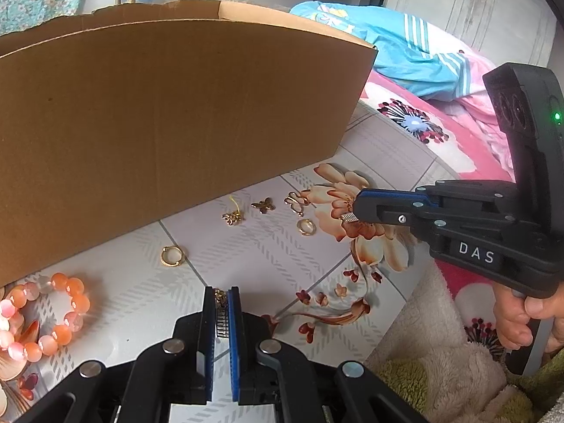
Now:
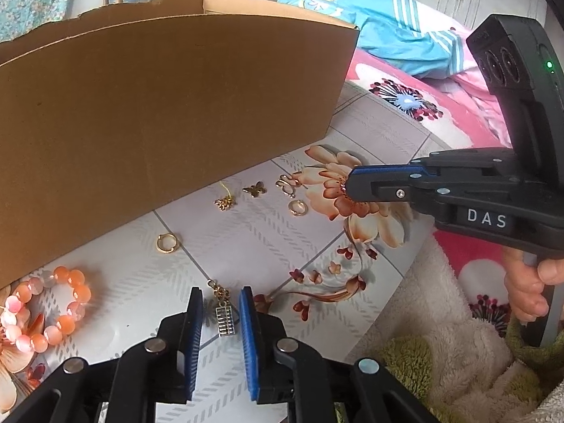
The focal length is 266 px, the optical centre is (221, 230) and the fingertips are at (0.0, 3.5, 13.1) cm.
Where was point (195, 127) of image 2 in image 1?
[210, 139]
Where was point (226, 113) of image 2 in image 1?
[242, 126]
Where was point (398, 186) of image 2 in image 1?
[401, 212]
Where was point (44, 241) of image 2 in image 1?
[44, 246]
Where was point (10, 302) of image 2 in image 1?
[3, 306]
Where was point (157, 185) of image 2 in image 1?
[164, 195]
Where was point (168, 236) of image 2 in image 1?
[173, 249]
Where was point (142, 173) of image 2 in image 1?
[152, 182]
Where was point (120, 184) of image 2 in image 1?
[128, 192]
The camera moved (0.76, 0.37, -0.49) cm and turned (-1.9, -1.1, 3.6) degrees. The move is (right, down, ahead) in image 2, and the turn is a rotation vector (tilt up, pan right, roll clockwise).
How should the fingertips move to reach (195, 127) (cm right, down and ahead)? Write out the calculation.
In image 1: (210, 139)
Lens distortion: small
With the camera's turn undone = (210, 139) rotated by (1.9, 1.1, -3.6) degrees = (209, 130)
Shift in x = 209 - 195 = 14 px
Pixels from centre = 209 - 221 = -12 px
Depth = (focal length * move right - pixels from centre * move ahead) / shift = (266 * 0.76 - (-12) * (-0.49)) / 14 = (202.16 - 5.88) / 14 = 196.28 / 14 = 14.0 cm
Right of the camera ≈ -1.4 cm
Down from the camera ≈ -5.7 cm
Offset = (right, down, depth) - fingertips = (-1.4, -5.7, 14.0) - (0.0, 3.5, 13.1) = (-1.4, -9.2, 0.9) cm
Would closing now pinch that exact spot? no
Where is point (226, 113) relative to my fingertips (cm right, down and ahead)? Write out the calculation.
In image 1: (242, 126)
Lens distortion: too large to triangulate
Estimated depth ≈ 13.8 cm
Right of the camera ≈ 0.3 cm
Down from the camera ≈ -6.5 cm
Offset = (right, down, depth) - fingertips = (0.3, -6.5, 13.8) - (0.0, 3.5, 13.1) = (0.3, -10.0, 0.7) cm
Would closing now pinch that exact spot? no
